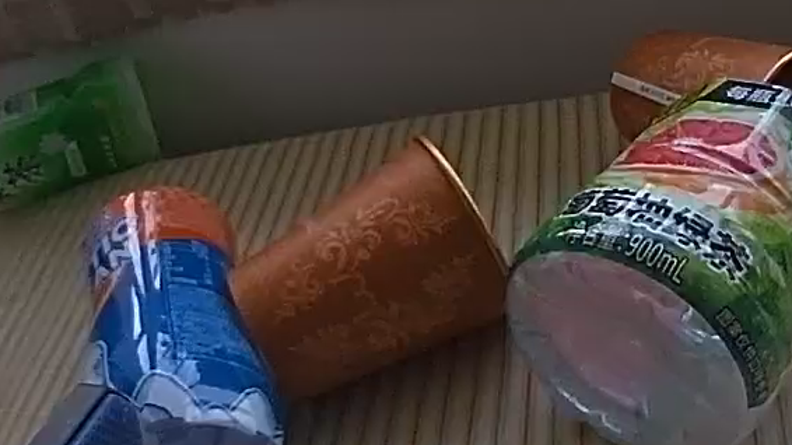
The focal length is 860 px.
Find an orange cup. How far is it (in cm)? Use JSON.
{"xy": [399, 267], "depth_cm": 27.2}
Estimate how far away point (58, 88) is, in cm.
43.7
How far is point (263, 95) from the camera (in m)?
0.48
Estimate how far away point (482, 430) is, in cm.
27.4
